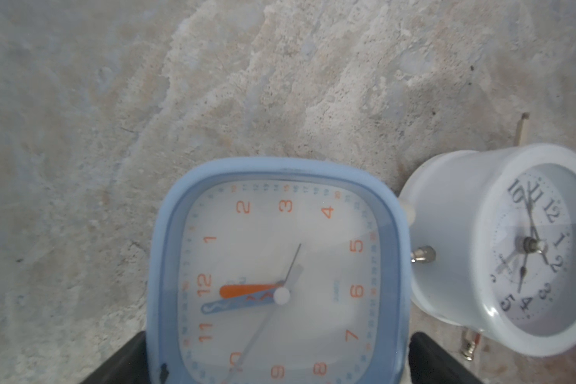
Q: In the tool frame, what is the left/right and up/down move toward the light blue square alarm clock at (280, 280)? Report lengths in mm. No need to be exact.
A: left by 3 millimeters and up by 18 millimeters
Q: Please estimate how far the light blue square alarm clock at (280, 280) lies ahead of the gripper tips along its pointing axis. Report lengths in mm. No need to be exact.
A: 10 millimeters
